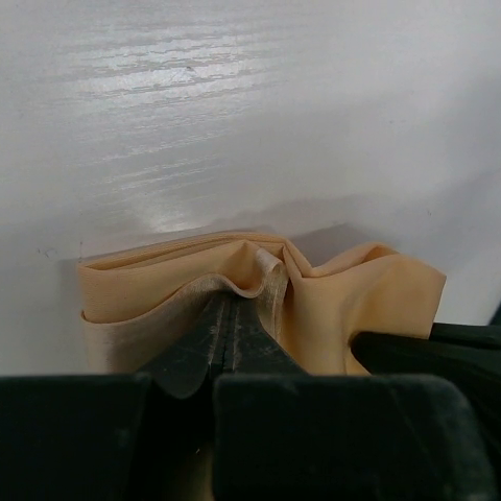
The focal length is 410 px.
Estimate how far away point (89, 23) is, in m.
0.104
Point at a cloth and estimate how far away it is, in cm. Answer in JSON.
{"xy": [144, 294], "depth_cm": 12.9}
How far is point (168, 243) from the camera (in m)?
0.135
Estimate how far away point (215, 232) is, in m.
0.143
